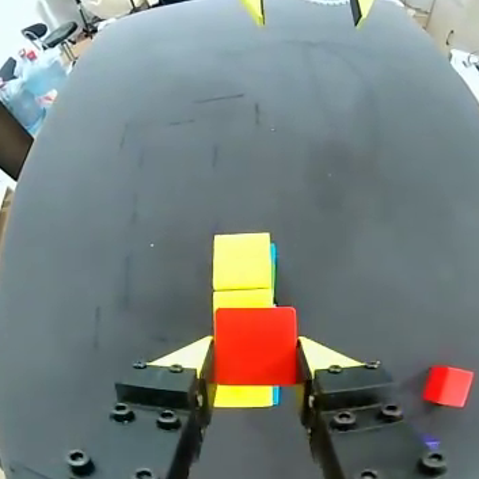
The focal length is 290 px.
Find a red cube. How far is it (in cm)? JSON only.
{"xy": [448, 386], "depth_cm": 16.1}
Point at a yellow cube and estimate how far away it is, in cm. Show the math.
Position in the image: (243, 254)
Opposite edges: (213, 261), (270, 261)
Span in pixels = 270 - 213 = 57 px
Actual span ≈ 3.0 cm
Distance from the camera = focal length × actual span / span in pixels = 290 × 3.0 / 57 = 15.3 cm
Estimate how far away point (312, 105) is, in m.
0.305
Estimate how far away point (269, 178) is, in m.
0.271
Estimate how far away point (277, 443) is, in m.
0.184
